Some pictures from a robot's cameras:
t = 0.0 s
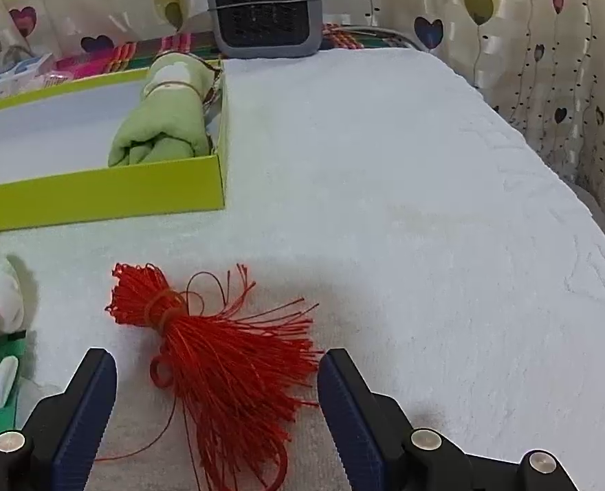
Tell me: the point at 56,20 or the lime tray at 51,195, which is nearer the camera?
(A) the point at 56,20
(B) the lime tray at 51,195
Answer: B
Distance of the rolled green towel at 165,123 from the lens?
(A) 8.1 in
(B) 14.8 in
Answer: A
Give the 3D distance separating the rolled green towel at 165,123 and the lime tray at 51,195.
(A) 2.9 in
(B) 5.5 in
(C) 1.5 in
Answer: A
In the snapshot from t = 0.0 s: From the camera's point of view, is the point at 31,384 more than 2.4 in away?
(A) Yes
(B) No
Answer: A
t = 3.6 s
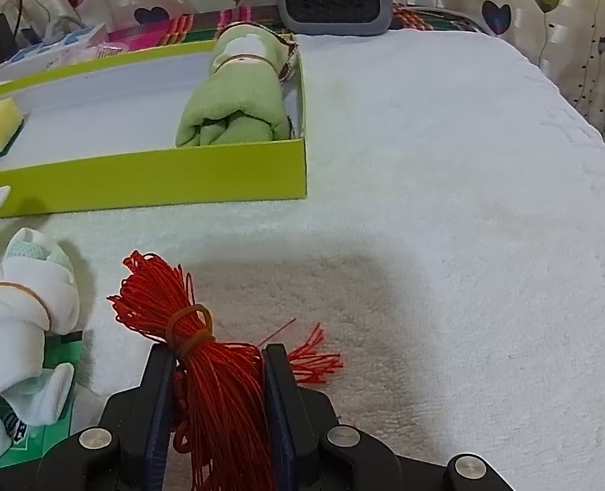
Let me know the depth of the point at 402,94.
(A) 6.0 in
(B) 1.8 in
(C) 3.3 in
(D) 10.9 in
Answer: D
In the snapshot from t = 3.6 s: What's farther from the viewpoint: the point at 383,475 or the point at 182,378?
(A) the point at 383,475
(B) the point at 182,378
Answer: B
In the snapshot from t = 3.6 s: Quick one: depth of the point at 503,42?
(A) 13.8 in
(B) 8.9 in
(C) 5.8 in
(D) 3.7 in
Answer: A
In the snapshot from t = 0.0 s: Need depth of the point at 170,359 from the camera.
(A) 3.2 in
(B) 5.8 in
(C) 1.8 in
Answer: B
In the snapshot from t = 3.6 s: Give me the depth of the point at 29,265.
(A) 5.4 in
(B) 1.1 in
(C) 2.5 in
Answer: A
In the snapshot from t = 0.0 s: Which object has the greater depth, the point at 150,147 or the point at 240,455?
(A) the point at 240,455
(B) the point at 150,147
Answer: B
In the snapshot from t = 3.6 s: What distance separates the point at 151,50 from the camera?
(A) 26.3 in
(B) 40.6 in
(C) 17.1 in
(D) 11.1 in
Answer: D
